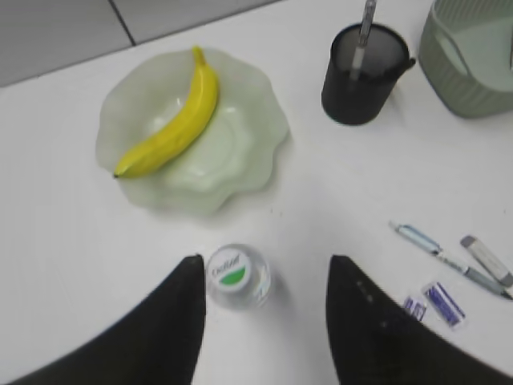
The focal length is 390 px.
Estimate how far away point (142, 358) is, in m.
0.068
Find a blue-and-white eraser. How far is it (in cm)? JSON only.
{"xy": [446, 306], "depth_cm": 42.0}
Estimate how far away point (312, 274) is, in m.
0.447
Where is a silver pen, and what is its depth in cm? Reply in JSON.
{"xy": [409, 232], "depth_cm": 45.5}
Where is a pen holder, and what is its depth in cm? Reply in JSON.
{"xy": [351, 102], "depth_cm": 44.2}
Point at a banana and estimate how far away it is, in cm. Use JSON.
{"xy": [145, 158], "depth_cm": 43.1}
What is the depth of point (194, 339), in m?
0.104
